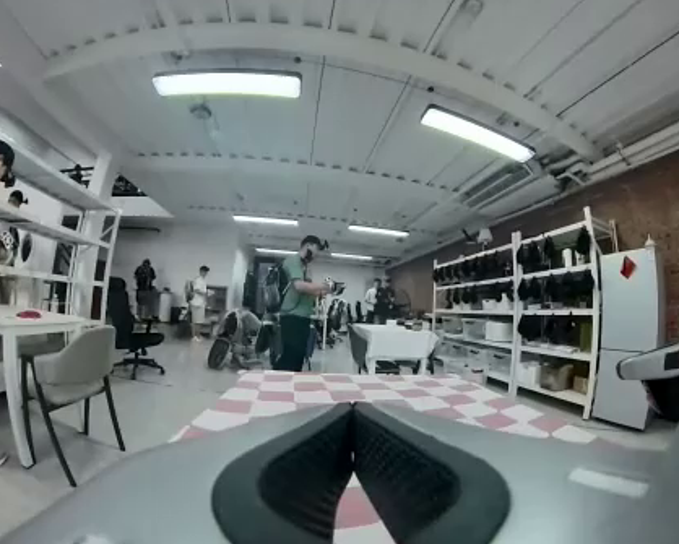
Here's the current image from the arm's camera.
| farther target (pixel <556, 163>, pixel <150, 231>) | Pixel <150, 231> |
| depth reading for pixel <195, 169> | 3.2 m |
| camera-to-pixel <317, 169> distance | 3.4 m |
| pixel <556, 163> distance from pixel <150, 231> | 7.2 m |
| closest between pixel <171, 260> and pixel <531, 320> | Pixel <531, 320> |
